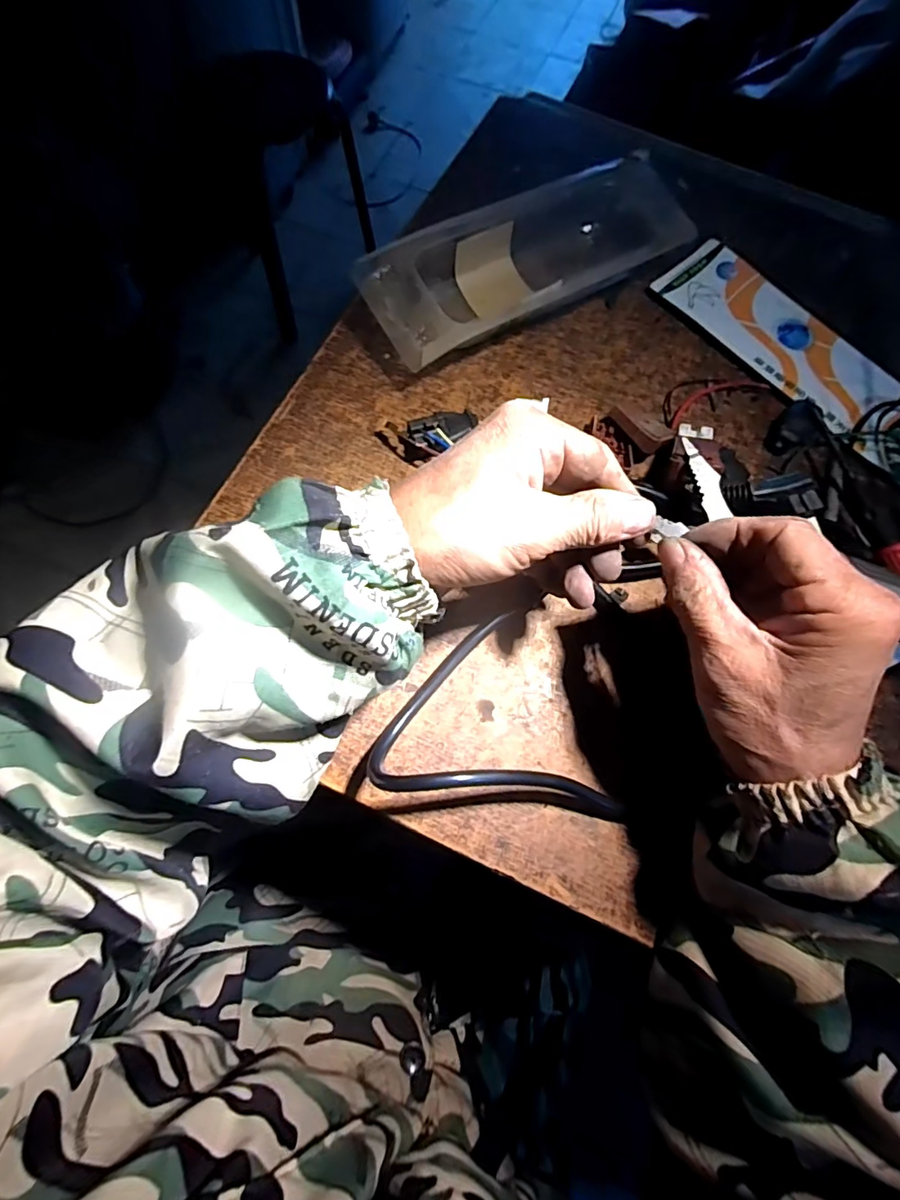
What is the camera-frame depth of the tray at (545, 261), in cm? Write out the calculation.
Edge pixels: (373, 318), (668, 189)
True size across the view ~ 23.8 cm
Apparent size = sqrt((668 - 373)**2 + (318 - 189)**2) = 322 px
Focal length ~ 520 px
Distance from the camera = focal length * true size / apparent size = 520 * 23.8 / 322 = 38.4 cm
